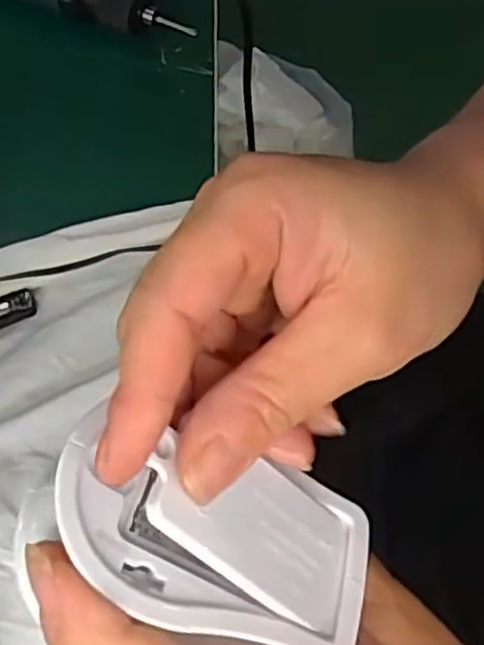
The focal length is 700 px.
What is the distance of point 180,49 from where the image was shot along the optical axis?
0.432 metres

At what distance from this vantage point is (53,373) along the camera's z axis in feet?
1.119

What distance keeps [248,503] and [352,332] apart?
54 mm

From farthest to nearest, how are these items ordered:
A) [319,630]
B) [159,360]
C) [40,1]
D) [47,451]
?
[40,1]
[47,451]
[319,630]
[159,360]

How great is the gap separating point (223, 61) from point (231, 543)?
0.764m

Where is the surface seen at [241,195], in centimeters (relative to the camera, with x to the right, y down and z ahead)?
(0.0, -3.2, 17.3)

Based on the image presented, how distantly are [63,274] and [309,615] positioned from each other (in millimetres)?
217

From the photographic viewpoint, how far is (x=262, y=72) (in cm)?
85.7

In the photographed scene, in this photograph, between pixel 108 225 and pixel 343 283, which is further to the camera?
pixel 108 225

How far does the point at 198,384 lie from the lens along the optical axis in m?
0.205

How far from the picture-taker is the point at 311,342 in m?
0.182

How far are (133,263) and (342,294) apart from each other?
0.195 meters

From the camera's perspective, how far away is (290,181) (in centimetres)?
17.7

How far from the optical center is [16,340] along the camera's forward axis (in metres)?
0.348

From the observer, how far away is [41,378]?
1.115 ft

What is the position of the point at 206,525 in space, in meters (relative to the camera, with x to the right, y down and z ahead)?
(-0.009, 0.049, 0.183)

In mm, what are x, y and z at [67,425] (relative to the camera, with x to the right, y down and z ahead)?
(-81, 47, 329)

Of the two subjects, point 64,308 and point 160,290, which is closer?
point 160,290

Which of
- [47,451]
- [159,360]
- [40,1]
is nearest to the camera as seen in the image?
[159,360]

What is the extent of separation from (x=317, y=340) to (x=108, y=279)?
19.9 cm

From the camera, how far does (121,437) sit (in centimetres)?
17.0
